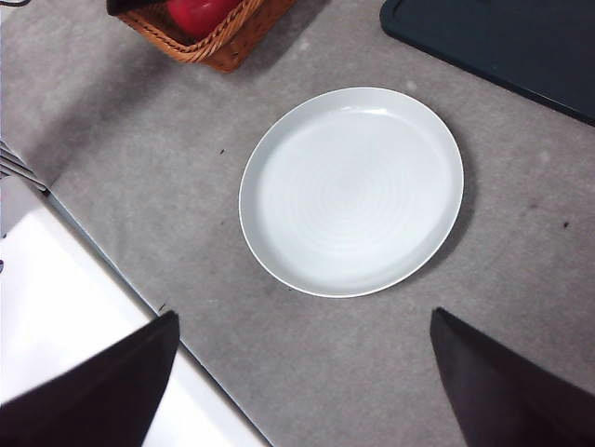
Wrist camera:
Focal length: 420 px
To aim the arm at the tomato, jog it 10.9 centimetres left and 11.0 centimetres up.
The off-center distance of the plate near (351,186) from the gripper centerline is 4.0 centimetres right.
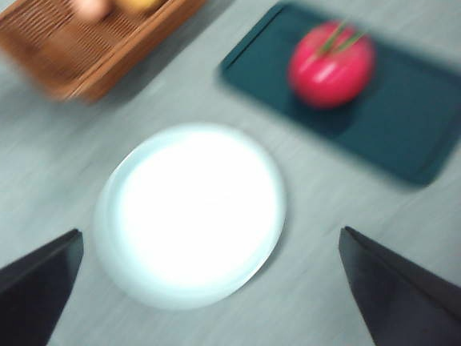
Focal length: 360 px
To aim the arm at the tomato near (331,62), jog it 11.8 centimetres right and 2.6 centimetres up.
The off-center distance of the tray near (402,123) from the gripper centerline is 20.1 centimetres right.
